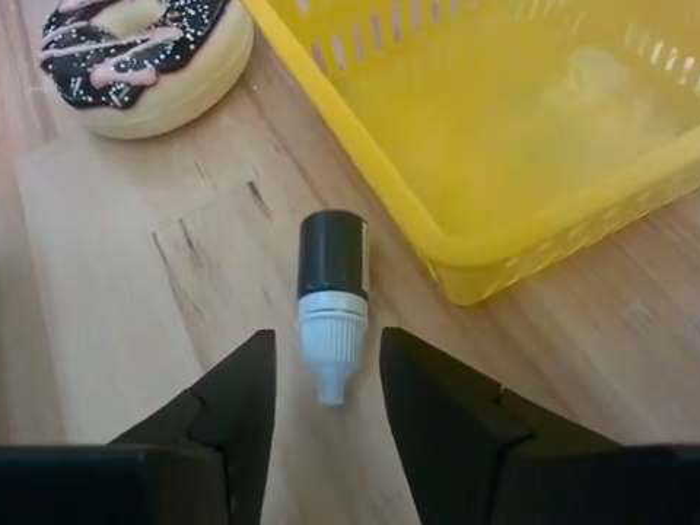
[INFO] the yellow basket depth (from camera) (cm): 14.2
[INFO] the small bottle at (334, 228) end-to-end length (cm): 5.0
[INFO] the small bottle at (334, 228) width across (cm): 1.7
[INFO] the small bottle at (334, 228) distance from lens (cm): 12.4
